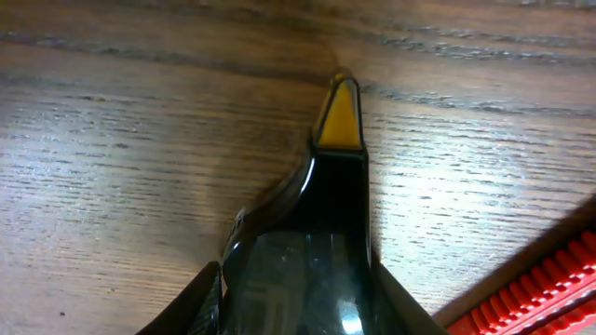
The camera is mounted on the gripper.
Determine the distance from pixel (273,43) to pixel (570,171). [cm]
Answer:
7.7 centimeters.
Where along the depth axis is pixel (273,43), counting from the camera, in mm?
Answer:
61 millimeters.
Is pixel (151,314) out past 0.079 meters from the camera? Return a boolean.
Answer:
True
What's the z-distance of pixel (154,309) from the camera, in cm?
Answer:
11.4 centimeters.
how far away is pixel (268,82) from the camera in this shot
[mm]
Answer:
66 millimeters.
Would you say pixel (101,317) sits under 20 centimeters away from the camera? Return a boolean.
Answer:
True
